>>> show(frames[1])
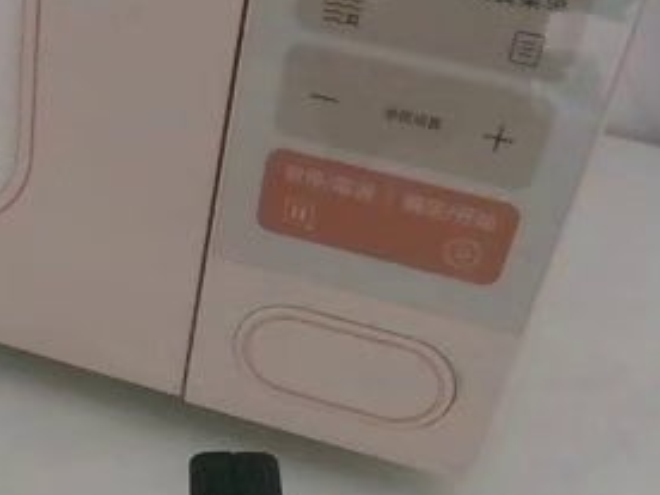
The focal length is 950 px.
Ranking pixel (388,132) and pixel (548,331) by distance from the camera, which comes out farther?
pixel (548,331)
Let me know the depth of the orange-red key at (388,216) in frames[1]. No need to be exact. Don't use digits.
twenty-three centimetres
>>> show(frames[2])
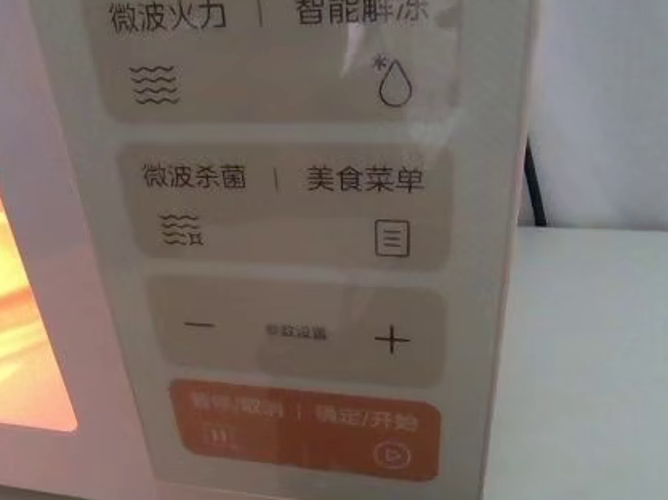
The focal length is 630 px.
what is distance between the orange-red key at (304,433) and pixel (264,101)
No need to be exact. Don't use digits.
seven centimetres
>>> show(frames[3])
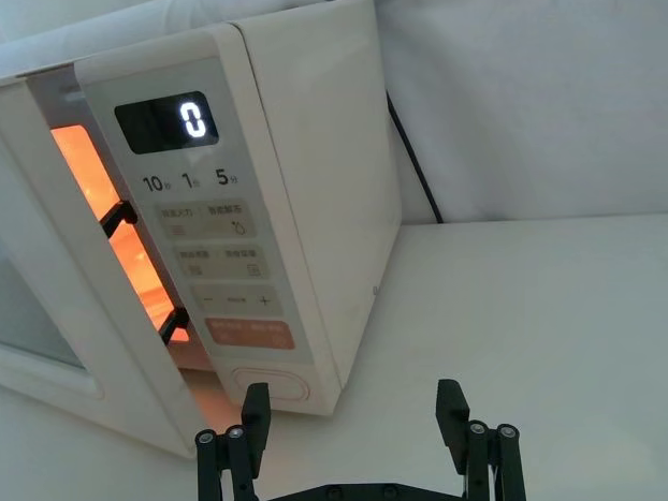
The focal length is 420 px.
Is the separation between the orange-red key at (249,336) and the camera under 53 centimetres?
yes
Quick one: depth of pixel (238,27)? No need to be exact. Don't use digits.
nineteen centimetres
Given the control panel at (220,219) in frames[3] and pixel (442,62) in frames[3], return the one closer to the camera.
the control panel at (220,219) in frames[3]
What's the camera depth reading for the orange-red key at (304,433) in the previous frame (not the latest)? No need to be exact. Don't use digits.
fourteen centimetres
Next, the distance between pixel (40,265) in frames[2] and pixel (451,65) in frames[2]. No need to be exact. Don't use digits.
nine centimetres
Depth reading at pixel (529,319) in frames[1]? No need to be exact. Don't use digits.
twenty-four centimetres
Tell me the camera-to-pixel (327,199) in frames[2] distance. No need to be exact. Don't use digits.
eleven centimetres
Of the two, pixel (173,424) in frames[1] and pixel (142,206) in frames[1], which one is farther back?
pixel (173,424) in frames[1]
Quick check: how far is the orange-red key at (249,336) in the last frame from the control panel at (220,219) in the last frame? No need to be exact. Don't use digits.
eight centimetres
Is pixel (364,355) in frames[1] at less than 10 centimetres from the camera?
no
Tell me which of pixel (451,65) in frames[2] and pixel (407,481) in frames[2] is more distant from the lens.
pixel (407,481) in frames[2]
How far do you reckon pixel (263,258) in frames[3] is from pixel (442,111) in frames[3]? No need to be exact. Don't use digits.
thirty-two centimetres
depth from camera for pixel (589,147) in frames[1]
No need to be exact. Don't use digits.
twenty-one centimetres
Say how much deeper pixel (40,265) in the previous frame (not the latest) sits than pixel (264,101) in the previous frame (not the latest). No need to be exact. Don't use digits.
three centimetres
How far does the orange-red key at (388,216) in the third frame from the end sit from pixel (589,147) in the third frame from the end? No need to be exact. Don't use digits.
five centimetres
